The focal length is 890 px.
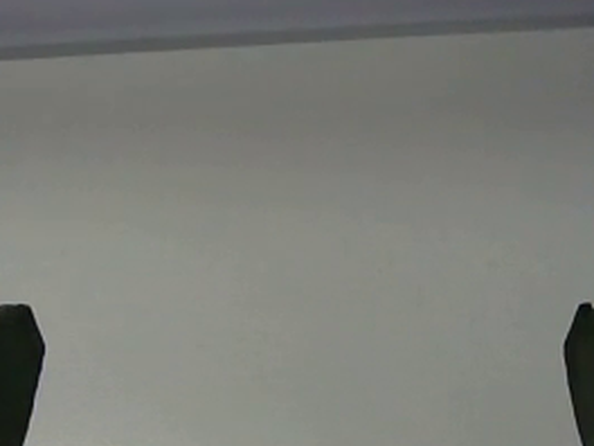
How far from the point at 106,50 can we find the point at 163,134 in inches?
5.13

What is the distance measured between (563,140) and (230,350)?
0.295m

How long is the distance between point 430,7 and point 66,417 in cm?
45.5

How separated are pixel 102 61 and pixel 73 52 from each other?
42mm

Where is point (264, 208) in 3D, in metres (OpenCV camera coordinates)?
(-0.024, -0.011, 0.640)

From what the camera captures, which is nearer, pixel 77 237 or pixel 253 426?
pixel 253 426

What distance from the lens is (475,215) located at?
0.621 m

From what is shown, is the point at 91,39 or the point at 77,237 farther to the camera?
the point at 91,39

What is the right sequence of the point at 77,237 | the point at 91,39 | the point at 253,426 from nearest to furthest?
1. the point at 253,426
2. the point at 77,237
3. the point at 91,39

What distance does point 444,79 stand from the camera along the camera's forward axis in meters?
0.710

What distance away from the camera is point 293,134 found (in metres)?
0.684

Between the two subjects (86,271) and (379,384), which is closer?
(379,384)

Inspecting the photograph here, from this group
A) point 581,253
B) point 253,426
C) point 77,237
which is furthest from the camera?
point 77,237

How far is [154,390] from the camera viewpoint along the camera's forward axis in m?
0.555

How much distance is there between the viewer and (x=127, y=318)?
58.9cm

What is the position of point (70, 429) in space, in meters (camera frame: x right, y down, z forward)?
(-0.138, 0.125, 0.543)

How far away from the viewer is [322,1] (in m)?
0.761

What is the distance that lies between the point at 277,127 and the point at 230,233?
0.108 meters

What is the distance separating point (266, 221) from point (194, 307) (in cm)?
8.4

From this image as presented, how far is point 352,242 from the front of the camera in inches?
24.21

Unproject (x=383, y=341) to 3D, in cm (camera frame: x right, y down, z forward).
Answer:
(5.5, 7.4, 56.4)

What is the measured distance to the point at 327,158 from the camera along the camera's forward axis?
26.22 inches

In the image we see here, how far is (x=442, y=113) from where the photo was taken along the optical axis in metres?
0.687
